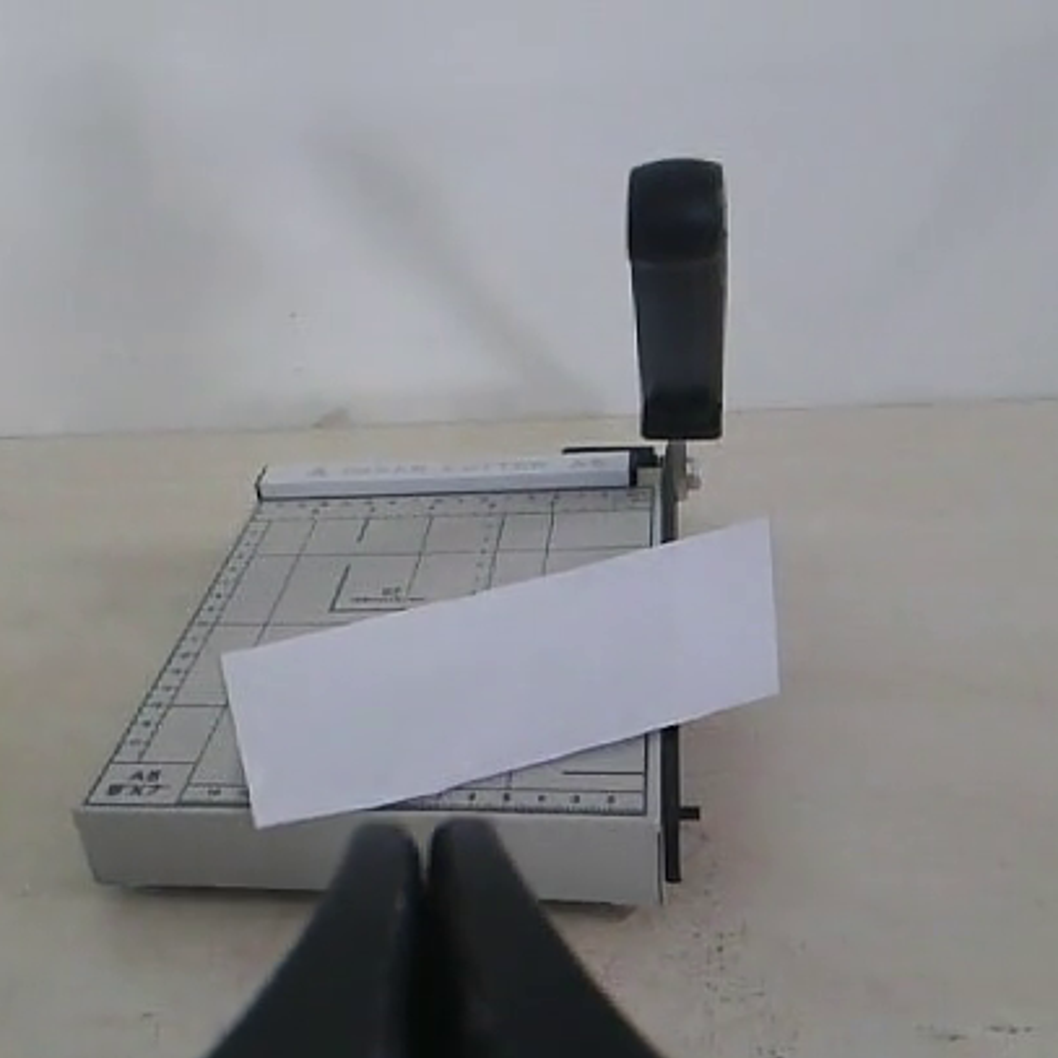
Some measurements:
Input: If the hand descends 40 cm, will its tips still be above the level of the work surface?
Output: nope
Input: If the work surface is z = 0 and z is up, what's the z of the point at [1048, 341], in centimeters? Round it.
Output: 3 cm
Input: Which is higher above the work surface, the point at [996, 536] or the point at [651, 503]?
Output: the point at [651, 503]
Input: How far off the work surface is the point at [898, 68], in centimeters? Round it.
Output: 16 cm
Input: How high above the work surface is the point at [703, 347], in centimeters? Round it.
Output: 18 cm
